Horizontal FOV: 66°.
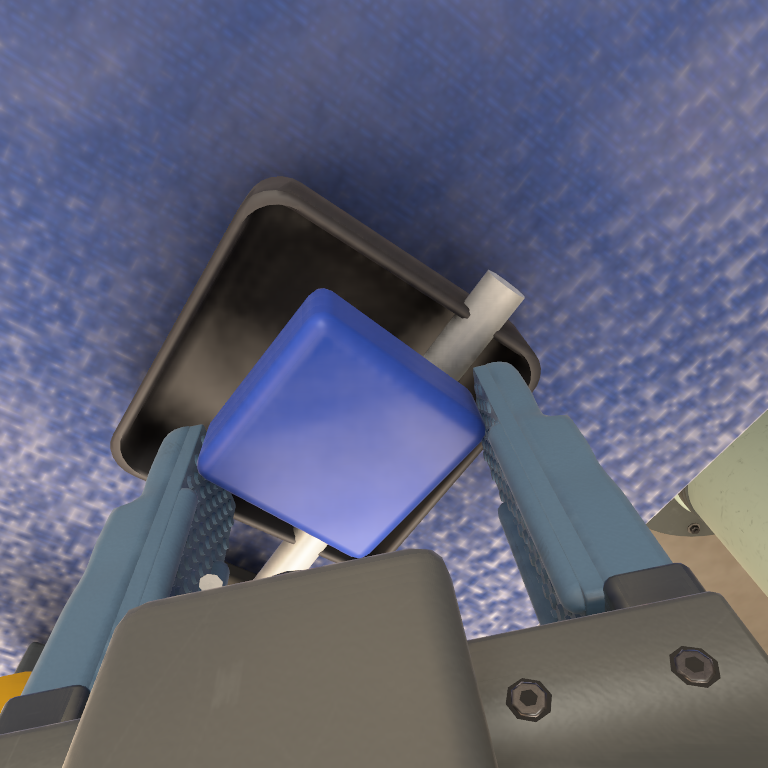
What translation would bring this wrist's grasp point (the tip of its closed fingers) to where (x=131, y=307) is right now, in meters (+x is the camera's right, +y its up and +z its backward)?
(-0.063, 0.037, -0.012)

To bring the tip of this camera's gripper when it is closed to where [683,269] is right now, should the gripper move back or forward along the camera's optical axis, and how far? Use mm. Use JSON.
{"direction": "forward", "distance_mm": 21}

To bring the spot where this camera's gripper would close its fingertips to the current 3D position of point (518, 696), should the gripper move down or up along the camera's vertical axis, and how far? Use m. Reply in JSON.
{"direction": "down", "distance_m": 0.019}

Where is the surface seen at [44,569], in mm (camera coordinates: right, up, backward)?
(-122, -67, -212)

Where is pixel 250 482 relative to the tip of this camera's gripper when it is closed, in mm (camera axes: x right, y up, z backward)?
(-21, -8, 23)

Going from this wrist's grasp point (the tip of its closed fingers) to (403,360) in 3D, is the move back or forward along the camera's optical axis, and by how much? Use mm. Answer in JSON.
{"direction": "back", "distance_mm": 28}

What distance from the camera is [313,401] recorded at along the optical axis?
0.414 ft

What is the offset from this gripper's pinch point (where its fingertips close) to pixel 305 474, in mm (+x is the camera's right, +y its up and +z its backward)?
(-9, -6, 23)

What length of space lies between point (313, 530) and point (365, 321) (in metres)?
0.052

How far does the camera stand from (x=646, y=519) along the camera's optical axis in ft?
0.739

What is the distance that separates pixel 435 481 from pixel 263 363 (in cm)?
4.9

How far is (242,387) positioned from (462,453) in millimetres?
53

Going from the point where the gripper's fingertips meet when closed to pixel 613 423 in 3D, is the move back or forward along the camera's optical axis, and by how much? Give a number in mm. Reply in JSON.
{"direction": "forward", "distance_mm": 46}

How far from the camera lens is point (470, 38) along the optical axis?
14.5 centimetres

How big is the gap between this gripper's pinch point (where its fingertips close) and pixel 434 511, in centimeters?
7.1

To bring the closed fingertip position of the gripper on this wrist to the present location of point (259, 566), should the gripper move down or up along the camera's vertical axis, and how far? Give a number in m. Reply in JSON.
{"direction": "down", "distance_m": 0.053}

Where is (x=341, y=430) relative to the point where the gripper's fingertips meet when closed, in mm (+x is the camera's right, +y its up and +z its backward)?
(0, 4, 27)

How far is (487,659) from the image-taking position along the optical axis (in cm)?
6.7

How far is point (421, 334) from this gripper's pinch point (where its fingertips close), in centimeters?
4.0

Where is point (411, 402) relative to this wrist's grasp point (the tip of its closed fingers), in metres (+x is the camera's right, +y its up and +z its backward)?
(0.015, 0.011, 0.029)
